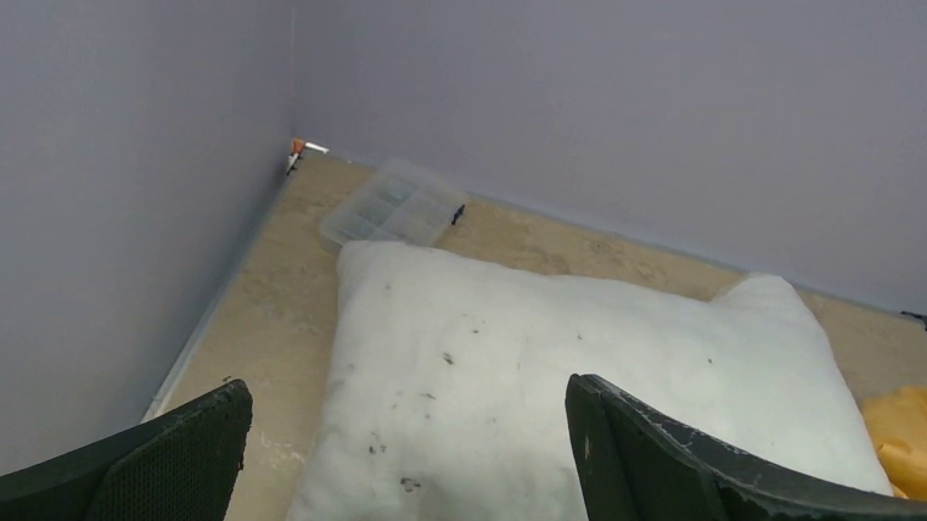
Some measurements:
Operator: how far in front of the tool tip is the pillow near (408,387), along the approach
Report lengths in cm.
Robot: Approximately 16.1cm.
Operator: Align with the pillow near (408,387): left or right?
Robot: Left.
